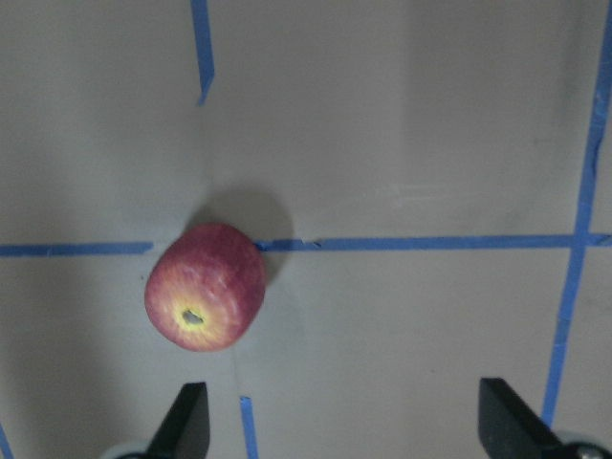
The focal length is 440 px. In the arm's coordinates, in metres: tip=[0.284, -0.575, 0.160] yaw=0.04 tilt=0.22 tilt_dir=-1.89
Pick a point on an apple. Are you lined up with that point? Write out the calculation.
Apple: at (205, 289)
Spot straight below the gripper: (343, 244)
Error right in the picture ≈ -0.081 m
Error up in the picture ≈ -0.007 m
Picture right, in the arm's axes = (cos(yaw), sin(yaw)) = (cos(0.04), sin(0.04)) = (0.999, 0.040)
Picture up, in the arm's axes = (-sin(yaw), cos(yaw)) = (-0.040, 0.999)
Move = error right * picture right + error up * picture up = -0.081 * (0.999, 0.040) + (-0.007) * (-0.040, 0.999) = (-0.081, -0.010) m
Goal = tip + move = (0.284, -0.575) + (-0.081, -0.010) = (0.203, -0.585) m
Distance to move = sqrt((-0.081)^2 + (-0.010)^2) = 0.082 m
Lined up (within 0.02 m)? 0.082 >= 0.02, so no
